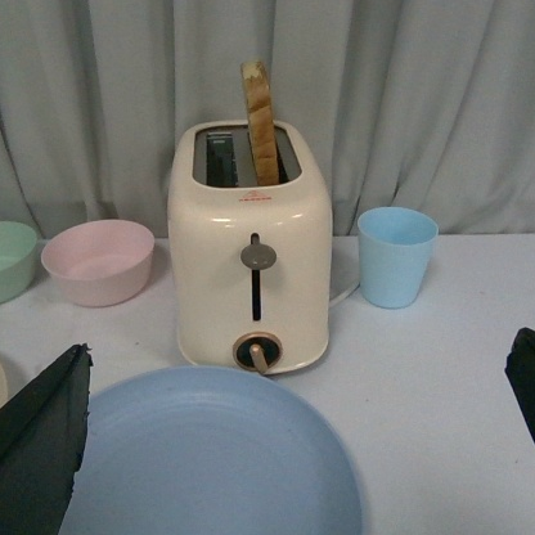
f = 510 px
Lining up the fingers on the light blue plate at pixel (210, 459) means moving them 2.8 centimetres to the left and 25.3 centimetres down.
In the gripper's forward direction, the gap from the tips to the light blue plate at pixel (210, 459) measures 15.8 centimetres.
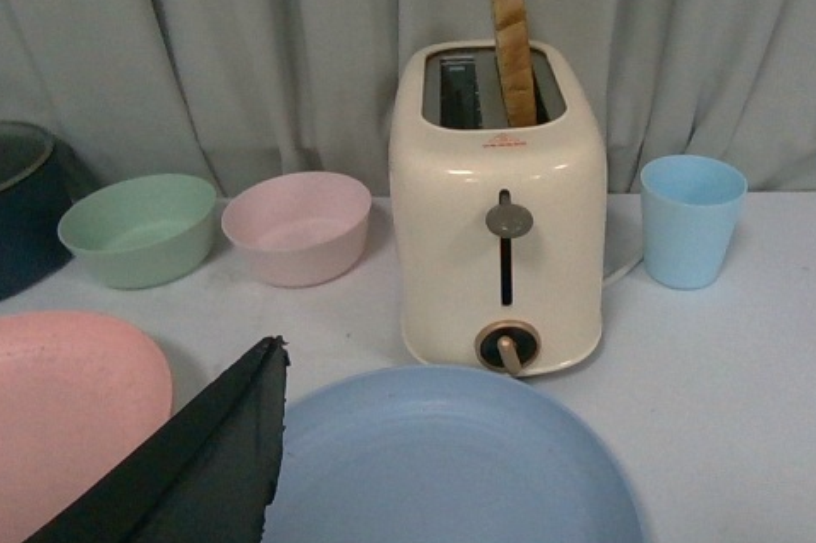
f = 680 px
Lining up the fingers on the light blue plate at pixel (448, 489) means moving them 2.6 centimetres to the left and 25.4 centimetres down.
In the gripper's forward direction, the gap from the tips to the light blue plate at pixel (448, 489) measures 15.9 centimetres.
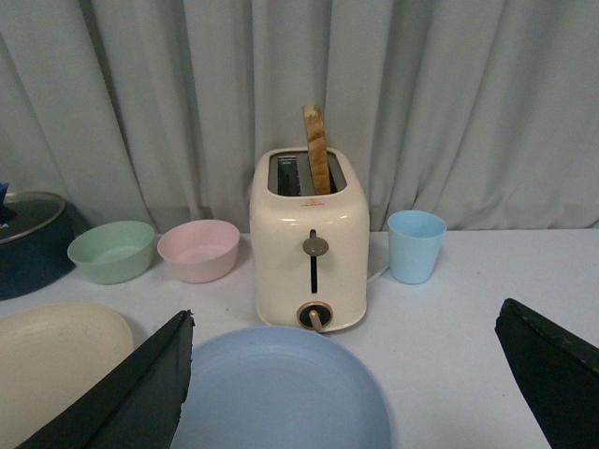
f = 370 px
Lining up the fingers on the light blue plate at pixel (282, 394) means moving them 2.6 centimetres to the left and 25.3 centimetres down.
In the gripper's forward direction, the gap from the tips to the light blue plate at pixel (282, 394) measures 15.8 centimetres.
